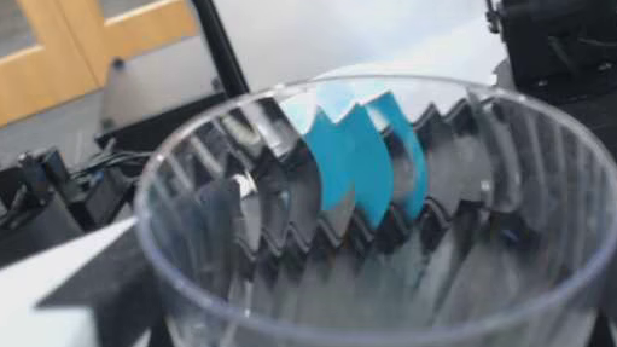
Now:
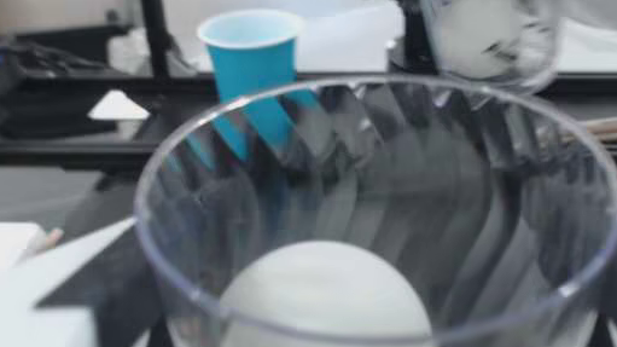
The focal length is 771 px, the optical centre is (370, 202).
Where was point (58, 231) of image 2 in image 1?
out of view
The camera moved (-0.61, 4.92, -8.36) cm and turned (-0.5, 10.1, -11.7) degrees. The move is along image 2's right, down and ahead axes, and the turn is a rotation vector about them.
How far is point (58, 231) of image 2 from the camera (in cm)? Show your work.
In image 1: out of view, so can't triangulate
Estimated depth ≈ 61.5 cm
